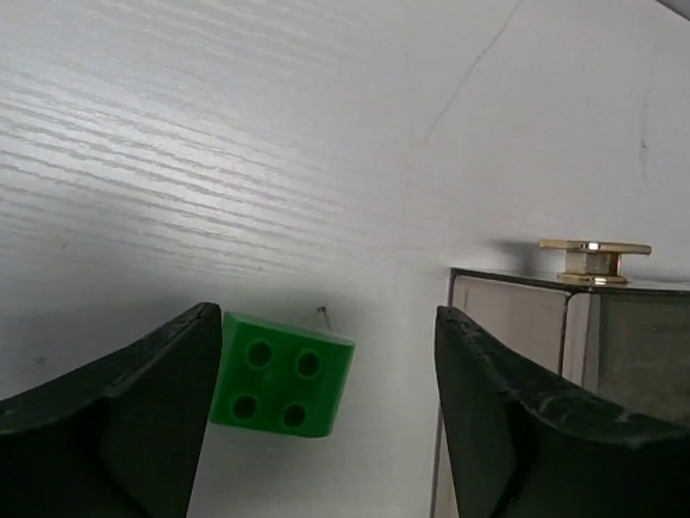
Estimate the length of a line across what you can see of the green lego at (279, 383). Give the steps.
Physical size: about 3.3 cm
Endpoints: (271, 432), (290, 326)
Size in the image = sqrt((290 - 271)^2 + (432 - 326)^2) = 108 px
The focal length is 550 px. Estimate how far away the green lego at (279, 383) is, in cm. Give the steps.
Distance = focal length * physical size / size in the image = 550 * 3.3 / 108 = 16.8 cm
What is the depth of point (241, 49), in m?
0.18
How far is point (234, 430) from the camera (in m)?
0.18
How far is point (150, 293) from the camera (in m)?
0.17
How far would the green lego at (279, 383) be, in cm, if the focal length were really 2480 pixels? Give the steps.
Distance = focal length * physical size / size in the image = 2480 * 3.3 / 108 = 75.8 cm
